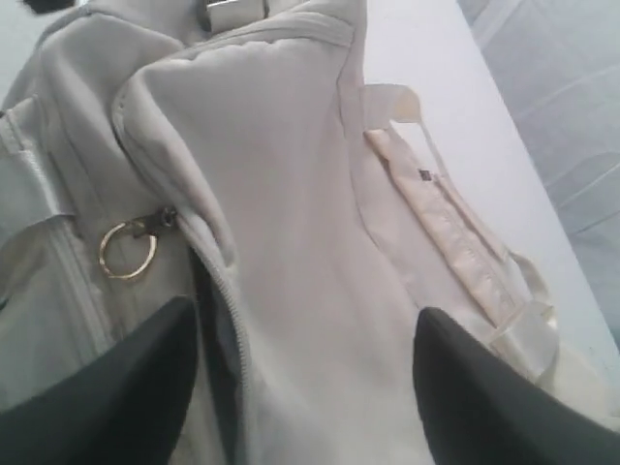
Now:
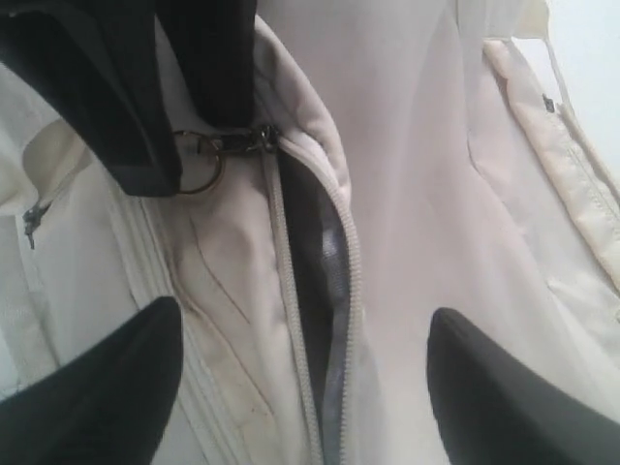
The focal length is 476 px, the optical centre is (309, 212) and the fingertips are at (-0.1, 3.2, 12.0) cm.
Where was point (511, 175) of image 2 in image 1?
[396, 236]
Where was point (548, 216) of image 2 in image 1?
[431, 265]
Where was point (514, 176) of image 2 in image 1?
[399, 236]
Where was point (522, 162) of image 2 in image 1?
[405, 224]
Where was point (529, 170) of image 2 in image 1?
[412, 229]
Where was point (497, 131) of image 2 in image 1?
[385, 201]
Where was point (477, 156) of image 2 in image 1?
[367, 223]
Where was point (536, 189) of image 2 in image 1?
[419, 244]
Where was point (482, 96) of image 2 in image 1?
[368, 174]
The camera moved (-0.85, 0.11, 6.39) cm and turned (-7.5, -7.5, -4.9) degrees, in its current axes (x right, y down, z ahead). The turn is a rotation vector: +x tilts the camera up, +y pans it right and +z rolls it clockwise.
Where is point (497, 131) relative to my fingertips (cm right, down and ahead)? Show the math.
Same point in image 1: (385, 201)
Lens distortion: small
Corrected for the turn = (385, 201) rotated by (7.5, 7.5, 4.9) degrees = (455, 146)
Parallax in x = 455 - 497 = -42 px
Pixels from centre = 455 - 309 = 146 px
Depth = (focal length * move right - pixels from centre * move ahead) / parallax = (476 * (-0.85) - 146 * 6.39) / (-42) = (-404.6 - 932.94) / (-42) = -1337.54 / (-42) = 31.8 cm
Right of the camera = (x - centre x) * depth / focal length = (497 - 309) * 31.8 / 476 = 12.6 cm
Down from the camera = (y - centre y) * depth / focal length = (131 - 212) * 31.8 / 476 = -5.4 cm
Offset = (right, down, depth) - fingertips = (12.6, -5.4, 31.8) - (-0.1, 3.2, 12.0) = (12.7, -8.6, 19.8) cm
Would the fingertips close on that exact spot? no
